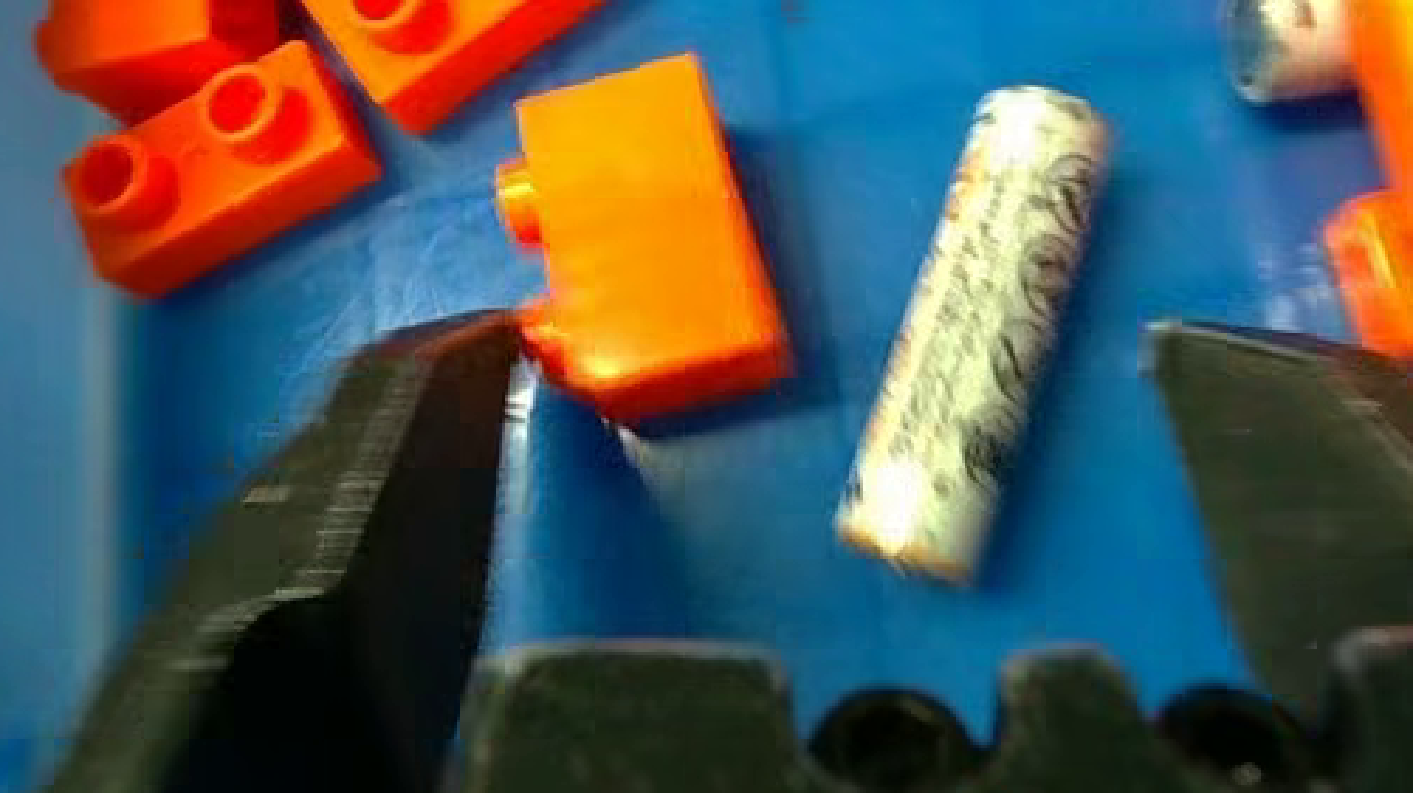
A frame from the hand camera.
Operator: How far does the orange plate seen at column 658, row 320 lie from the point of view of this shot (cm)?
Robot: 10.3 cm
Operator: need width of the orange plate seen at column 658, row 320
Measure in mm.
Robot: 20 mm
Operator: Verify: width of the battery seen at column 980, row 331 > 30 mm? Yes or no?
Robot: no
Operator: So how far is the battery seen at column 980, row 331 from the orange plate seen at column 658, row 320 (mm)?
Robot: 30 mm
